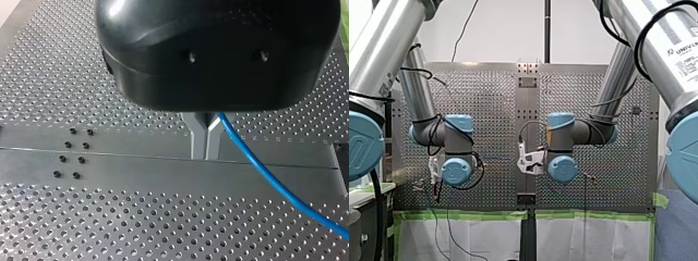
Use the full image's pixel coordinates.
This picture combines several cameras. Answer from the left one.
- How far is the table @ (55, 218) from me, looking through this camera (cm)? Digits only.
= 47.5
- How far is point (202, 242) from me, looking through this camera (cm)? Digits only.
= 45.0
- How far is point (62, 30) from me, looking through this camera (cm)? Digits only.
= 78.8
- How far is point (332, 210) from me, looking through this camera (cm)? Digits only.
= 48.2
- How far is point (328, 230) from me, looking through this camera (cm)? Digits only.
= 46.1
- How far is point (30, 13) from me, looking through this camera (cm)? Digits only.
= 83.6
